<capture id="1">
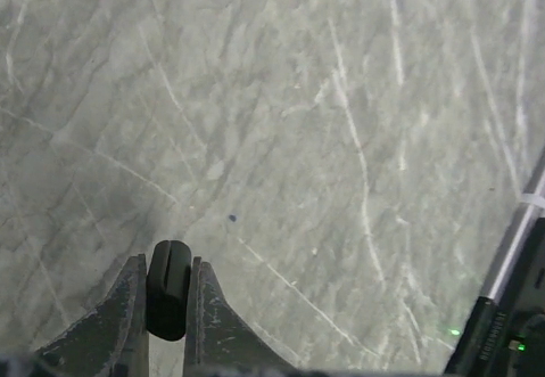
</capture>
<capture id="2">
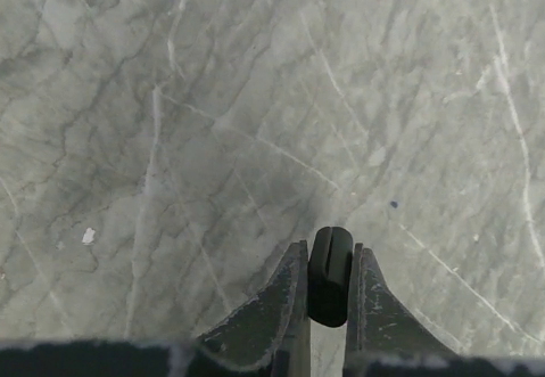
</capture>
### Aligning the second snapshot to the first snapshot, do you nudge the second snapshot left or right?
left

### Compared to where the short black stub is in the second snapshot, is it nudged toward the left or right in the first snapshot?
left

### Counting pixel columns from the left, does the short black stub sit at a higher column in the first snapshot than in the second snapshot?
no

